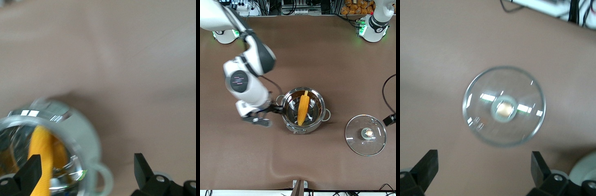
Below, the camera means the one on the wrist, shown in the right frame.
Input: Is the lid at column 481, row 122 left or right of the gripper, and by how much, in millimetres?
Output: 30 left
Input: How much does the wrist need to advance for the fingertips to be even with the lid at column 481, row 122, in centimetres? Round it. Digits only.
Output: 31
